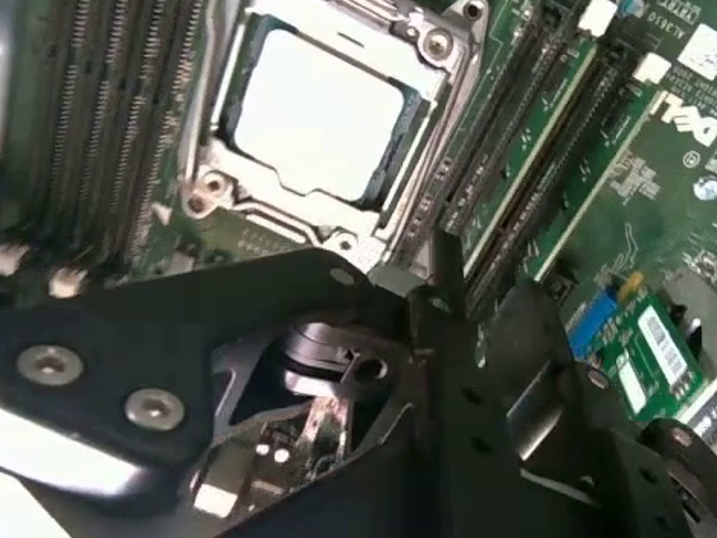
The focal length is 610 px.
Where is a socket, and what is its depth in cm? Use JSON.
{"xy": [324, 102], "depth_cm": 18.0}
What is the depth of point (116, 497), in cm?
6.9
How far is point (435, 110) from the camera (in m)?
0.184
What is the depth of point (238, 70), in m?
0.177
